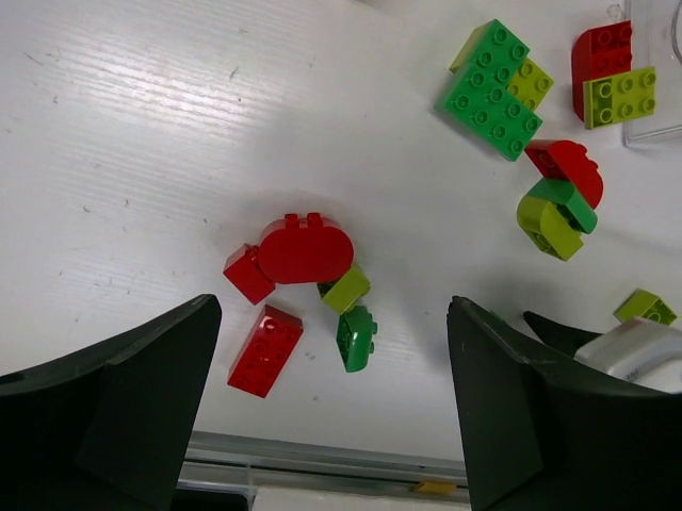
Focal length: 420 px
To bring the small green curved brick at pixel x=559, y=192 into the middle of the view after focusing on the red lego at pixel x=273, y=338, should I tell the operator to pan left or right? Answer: Right
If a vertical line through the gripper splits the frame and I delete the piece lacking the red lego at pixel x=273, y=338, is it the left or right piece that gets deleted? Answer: Right
